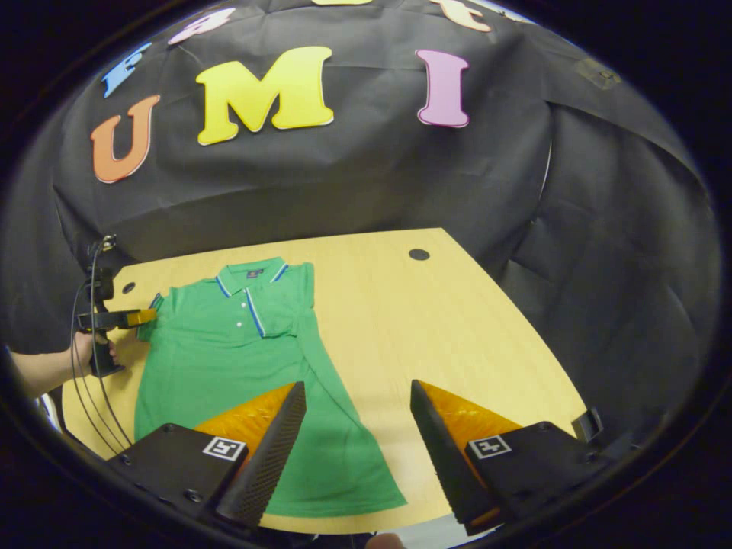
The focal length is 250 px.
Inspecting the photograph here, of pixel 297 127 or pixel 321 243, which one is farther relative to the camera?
pixel 321 243

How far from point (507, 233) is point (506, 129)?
430mm

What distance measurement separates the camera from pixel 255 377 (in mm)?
317

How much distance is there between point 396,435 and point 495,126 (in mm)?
856

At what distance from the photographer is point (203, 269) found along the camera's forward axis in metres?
0.560

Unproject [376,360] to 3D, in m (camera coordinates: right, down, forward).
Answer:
(0.017, 0.151, 0.359)

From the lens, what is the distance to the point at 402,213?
2.275ft

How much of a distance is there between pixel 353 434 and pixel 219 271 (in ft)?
1.750

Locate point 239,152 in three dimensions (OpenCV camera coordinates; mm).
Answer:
(-311, -352, 482)

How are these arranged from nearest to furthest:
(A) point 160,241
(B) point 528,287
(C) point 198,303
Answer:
(C) point 198,303 → (A) point 160,241 → (B) point 528,287

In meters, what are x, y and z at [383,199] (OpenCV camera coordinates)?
(0.052, -0.238, 0.655)

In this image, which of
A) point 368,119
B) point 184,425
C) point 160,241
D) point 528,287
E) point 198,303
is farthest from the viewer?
point 528,287

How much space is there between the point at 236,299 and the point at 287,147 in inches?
16.74

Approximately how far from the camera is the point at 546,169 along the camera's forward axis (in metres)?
0.609

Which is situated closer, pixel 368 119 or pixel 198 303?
pixel 198 303

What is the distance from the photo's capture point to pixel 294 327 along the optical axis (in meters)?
0.406

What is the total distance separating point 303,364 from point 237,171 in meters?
0.541

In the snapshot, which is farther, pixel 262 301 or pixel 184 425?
pixel 262 301

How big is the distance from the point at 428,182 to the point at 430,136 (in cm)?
15.3

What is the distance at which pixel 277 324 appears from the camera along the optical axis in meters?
0.407

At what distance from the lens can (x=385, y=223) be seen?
0.709 meters

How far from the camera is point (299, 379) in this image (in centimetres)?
32.3

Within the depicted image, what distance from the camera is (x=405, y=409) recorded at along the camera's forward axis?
11.28 inches
